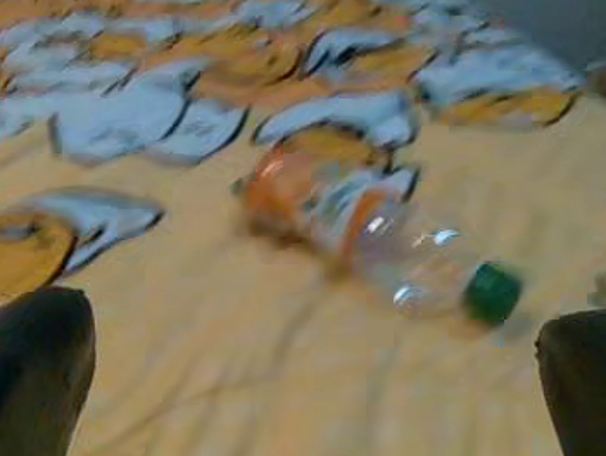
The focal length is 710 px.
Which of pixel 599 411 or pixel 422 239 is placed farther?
pixel 422 239

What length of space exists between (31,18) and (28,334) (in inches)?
41.84

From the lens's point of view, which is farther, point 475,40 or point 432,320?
point 475,40

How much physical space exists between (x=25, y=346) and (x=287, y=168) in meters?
0.367

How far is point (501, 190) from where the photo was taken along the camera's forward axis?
0.504 meters

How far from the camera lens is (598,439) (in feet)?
0.294

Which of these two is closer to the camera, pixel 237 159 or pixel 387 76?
pixel 237 159

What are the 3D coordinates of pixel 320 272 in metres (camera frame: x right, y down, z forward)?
(0.010, 0.026, 0.415)

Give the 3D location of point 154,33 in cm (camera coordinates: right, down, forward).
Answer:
(-19.7, -25.5, 93.1)

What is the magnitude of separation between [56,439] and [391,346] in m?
0.294

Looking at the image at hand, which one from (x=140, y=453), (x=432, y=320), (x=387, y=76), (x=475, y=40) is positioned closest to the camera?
(x=140, y=453)

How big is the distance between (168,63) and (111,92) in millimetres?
107

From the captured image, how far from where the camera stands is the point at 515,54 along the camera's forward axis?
78.9 centimetres

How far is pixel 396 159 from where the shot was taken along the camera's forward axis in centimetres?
54.9

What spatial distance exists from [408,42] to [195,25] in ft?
1.011

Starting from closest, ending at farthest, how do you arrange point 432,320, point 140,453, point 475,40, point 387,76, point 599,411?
point 599,411
point 140,453
point 432,320
point 387,76
point 475,40

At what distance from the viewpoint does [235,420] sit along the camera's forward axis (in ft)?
1.080

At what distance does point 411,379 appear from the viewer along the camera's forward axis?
0.349 m

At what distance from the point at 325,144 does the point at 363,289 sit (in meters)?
0.196

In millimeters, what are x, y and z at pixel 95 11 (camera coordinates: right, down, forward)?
(-312, -324, 1054)

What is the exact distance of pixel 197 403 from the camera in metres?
0.336

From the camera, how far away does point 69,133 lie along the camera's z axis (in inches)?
23.97

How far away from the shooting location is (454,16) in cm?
94.5
